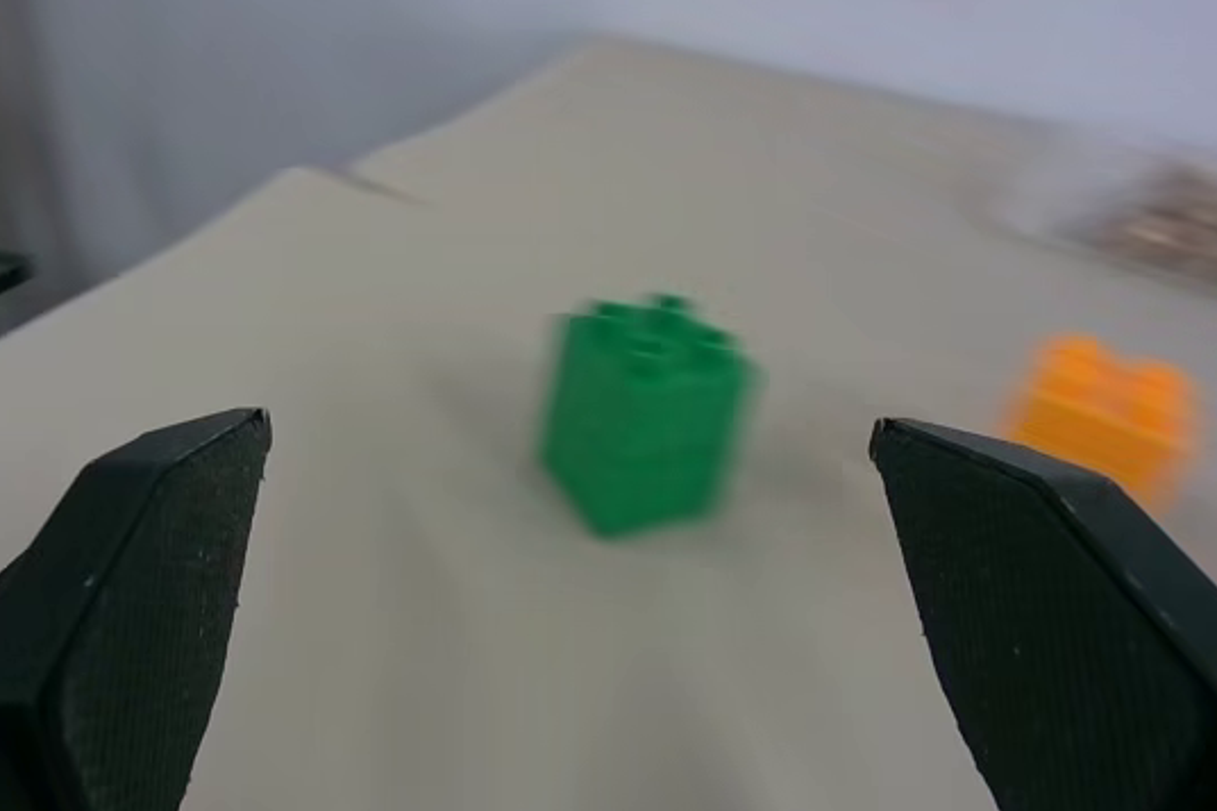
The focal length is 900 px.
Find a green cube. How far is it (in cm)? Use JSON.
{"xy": [645, 414], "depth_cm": 19.1}
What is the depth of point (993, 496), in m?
0.079
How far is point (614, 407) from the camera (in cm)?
19.5
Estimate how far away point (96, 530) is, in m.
0.067
